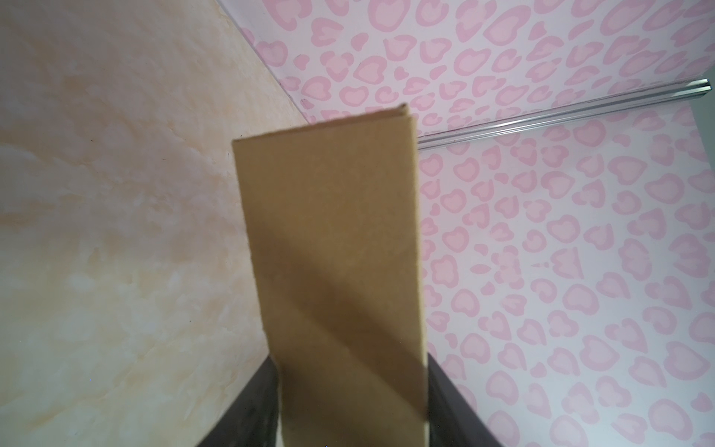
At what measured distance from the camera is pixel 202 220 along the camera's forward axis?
311 millimetres

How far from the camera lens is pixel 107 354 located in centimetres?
20.9

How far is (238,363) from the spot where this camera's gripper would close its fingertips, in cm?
32.1

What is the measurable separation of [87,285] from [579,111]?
1.026 metres

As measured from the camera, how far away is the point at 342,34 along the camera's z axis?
0.474 metres

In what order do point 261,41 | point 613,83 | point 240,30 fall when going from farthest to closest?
point 613,83 > point 261,41 > point 240,30

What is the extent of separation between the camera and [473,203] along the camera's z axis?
742 millimetres

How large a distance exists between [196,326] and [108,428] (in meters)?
0.099

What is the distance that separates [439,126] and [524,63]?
0.234m

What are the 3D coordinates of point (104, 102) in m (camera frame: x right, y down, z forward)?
(-0.219, -0.101, 0.224)

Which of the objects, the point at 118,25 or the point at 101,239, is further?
the point at 118,25

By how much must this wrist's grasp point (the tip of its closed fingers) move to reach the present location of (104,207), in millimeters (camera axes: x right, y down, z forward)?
(-211, -64, 123)

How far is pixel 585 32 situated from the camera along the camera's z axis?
19.67 inches

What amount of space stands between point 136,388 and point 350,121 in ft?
0.989

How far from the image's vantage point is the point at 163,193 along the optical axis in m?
0.268

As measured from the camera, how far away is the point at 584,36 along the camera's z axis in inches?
19.92

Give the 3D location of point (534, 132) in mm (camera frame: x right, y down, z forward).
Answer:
(542, -249, 726)

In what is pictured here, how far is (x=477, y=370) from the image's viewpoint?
660 mm

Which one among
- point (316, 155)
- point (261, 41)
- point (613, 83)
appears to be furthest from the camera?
point (613, 83)

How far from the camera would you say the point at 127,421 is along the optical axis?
21.7cm

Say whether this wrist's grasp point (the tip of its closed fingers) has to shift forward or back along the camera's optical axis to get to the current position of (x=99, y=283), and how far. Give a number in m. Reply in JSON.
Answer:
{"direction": "forward", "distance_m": 0.115}

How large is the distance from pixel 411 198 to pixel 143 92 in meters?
0.322

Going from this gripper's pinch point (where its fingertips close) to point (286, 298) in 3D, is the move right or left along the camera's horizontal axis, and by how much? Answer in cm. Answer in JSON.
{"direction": "left", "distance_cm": 1.8}

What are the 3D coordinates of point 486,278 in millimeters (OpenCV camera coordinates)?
(387, 143, 695)

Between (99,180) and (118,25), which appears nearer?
(99,180)

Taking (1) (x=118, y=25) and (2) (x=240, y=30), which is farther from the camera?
(2) (x=240, y=30)

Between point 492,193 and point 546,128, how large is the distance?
0.229m
